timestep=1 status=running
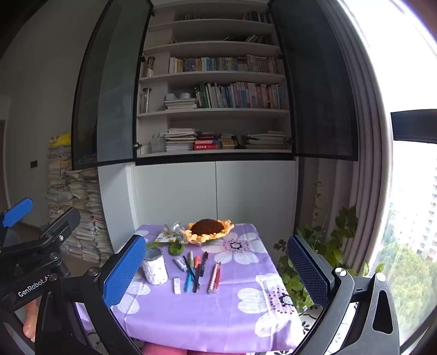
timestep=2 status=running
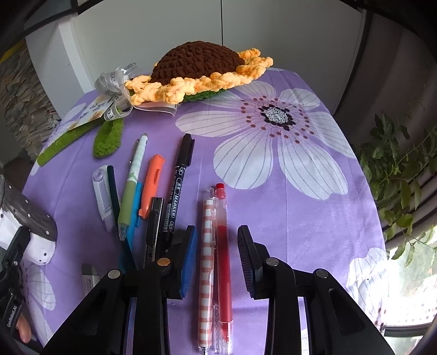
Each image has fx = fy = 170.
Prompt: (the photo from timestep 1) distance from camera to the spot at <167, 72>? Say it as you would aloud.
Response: Ninety-three centimetres.

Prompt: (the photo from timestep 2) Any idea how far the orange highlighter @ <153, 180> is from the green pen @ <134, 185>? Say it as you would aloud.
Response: Two centimetres.

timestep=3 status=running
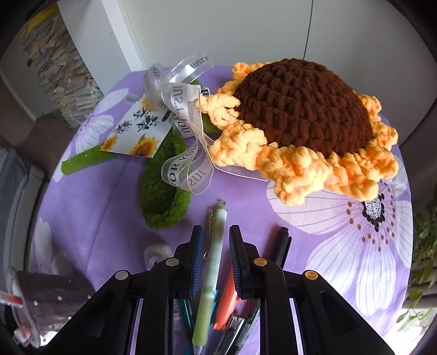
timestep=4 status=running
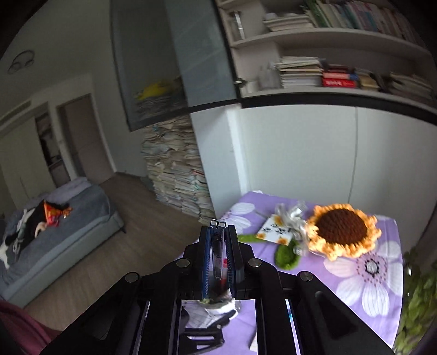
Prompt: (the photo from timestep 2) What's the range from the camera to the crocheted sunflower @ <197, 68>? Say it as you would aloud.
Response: Sixteen centimetres.

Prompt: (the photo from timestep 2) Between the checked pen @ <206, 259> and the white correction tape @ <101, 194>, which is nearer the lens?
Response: The checked pen.

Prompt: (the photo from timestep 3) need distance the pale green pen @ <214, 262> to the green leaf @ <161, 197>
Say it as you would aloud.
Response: Seven centimetres.

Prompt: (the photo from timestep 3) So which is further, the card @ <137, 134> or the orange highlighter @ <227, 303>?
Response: The card.

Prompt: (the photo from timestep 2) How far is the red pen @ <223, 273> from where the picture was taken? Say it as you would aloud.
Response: Eleven centimetres.

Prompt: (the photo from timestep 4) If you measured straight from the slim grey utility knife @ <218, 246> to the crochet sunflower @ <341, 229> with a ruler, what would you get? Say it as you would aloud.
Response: Thirty-two centimetres.

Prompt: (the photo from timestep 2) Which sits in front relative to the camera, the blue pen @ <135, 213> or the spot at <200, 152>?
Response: The blue pen @ <135, 213>.

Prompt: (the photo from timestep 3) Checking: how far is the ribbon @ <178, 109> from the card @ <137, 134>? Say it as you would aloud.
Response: Eight centimetres.

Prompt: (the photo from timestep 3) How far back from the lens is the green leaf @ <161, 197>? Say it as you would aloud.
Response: Fourteen centimetres.

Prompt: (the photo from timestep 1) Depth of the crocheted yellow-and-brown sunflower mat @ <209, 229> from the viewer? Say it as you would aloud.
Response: Sixty-three centimetres.

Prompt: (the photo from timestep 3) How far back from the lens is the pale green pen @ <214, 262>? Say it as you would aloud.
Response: Twelve centimetres.

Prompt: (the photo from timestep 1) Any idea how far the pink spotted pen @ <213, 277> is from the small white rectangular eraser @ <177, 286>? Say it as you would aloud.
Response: Eleven centimetres.

